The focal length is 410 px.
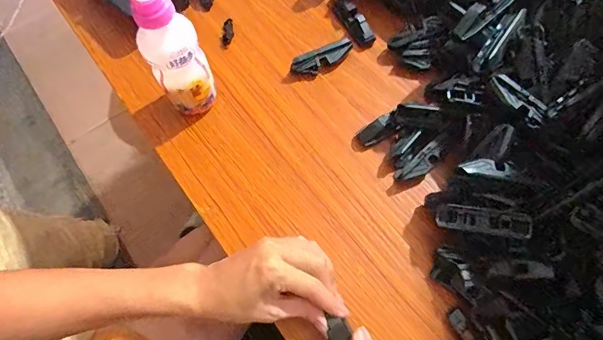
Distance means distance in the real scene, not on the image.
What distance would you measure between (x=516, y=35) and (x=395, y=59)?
12.4 centimetres

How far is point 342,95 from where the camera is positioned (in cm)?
45.0

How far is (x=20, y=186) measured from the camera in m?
1.192

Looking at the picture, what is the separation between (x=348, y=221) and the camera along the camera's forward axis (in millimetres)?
391

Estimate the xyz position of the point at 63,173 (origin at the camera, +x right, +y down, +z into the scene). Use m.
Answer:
(-0.679, 0.011, 1.167)

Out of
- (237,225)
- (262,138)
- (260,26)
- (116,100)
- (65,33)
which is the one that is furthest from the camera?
(65,33)

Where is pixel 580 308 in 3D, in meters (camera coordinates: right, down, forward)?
(0.210, 0.104, 0.308)

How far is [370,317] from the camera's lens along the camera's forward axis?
357 mm

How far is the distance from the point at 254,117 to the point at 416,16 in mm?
207

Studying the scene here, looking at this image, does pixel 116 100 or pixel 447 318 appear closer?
pixel 447 318

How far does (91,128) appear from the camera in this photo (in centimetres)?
118.0

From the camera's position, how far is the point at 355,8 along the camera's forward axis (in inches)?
18.33

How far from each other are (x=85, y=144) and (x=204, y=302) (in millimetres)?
1028

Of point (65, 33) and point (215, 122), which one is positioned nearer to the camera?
point (215, 122)

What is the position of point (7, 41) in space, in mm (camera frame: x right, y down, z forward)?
(-985, -430, 1366)

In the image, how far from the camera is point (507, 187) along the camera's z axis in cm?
34.6

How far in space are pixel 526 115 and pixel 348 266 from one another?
0.671 feet

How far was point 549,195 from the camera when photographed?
333 mm

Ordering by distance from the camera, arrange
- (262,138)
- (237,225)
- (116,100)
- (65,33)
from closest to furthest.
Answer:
(237,225) → (262,138) → (116,100) → (65,33)

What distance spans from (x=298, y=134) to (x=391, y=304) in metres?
0.190

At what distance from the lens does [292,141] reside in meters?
0.428

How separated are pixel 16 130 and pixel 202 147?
1144mm

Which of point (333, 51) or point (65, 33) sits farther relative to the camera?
point (65, 33)
